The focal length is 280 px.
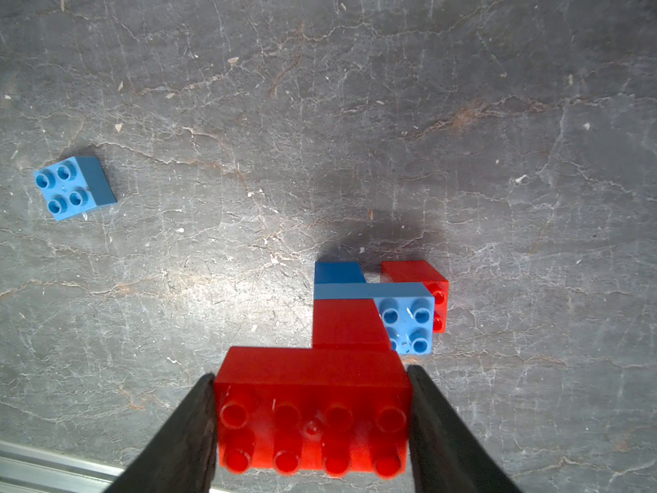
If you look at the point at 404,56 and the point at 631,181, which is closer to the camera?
the point at 404,56

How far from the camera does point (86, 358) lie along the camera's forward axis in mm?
217

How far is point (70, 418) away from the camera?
23.0 centimetres

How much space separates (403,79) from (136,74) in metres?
0.173

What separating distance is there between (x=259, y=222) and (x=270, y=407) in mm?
130

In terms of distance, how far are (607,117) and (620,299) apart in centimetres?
12.2

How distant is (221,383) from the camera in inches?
3.35

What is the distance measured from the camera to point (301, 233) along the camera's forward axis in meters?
0.198

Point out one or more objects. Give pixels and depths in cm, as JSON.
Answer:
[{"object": "loose light-blue four-stud brick", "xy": [72, 187], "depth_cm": 16.6}, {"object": "giraffe", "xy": [349, 328], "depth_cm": 11.9}]

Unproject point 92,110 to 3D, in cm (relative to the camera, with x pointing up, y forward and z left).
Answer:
(8.6, 17.2, 16.0)

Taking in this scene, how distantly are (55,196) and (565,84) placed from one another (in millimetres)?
334

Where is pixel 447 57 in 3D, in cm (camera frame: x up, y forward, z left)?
(10.9, 17.5, -7.3)

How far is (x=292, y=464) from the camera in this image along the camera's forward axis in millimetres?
84

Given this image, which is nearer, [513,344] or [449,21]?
[449,21]

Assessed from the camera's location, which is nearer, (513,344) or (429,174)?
(429,174)

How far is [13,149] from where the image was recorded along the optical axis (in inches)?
6.91

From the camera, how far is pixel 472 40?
174 millimetres

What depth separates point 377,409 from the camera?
8.6 cm
